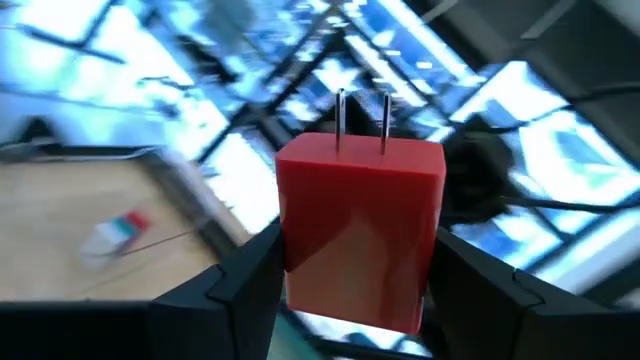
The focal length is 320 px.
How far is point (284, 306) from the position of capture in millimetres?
674

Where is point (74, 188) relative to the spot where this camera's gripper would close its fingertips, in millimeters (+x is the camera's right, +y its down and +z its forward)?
(-409, -11, 405)

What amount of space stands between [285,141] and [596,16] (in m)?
3.006

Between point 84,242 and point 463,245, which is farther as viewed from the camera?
point 84,242

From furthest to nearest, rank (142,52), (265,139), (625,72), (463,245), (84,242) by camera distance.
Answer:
1. (142,52)
2. (625,72)
3. (265,139)
4. (84,242)
5. (463,245)

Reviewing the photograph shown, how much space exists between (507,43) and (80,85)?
10.978ft

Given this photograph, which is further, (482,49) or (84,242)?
(482,49)

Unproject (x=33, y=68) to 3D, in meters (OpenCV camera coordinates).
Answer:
(-1.806, -0.717, 2.001)

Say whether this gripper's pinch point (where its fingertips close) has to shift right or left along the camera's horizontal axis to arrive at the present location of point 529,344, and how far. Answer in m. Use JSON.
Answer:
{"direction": "right", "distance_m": 0.026}

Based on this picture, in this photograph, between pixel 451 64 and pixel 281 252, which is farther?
pixel 451 64

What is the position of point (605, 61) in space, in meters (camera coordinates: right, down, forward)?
(2.282, -0.985, 2.590)

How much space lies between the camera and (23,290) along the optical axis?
36.7cm

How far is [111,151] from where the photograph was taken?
24.73 inches

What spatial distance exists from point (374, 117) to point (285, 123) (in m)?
0.980

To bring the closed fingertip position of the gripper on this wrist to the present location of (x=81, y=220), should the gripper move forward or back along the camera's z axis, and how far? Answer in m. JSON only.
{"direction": "forward", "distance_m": 0.374}

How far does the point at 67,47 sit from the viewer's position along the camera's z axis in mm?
2442

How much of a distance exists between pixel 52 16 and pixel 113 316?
3.547m

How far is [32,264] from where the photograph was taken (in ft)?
1.289

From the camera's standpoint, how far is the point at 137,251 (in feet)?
1.705

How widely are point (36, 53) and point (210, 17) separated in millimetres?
1261

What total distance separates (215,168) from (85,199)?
2124 millimetres

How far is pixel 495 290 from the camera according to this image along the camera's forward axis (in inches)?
2.57

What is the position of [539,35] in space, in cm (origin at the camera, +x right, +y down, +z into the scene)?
(180.9, -123.7, 267.8)

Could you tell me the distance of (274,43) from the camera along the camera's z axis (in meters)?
3.200

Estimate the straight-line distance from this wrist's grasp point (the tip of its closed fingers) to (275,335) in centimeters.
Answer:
53.5

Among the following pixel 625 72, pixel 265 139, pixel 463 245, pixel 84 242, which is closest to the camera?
pixel 463 245

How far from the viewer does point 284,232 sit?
0.097 metres
